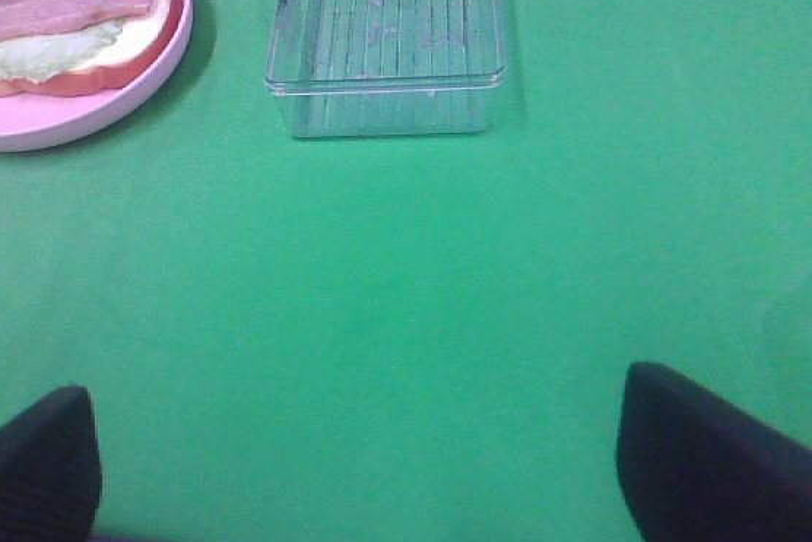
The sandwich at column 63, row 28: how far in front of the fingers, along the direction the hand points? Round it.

About 0.39 m along the axis.

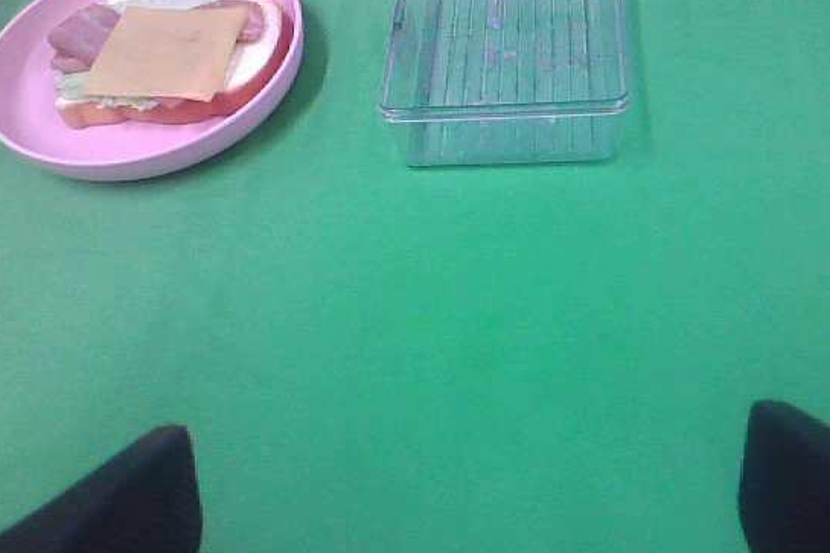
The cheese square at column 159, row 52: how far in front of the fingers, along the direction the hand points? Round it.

About 0.40 m along the axis.

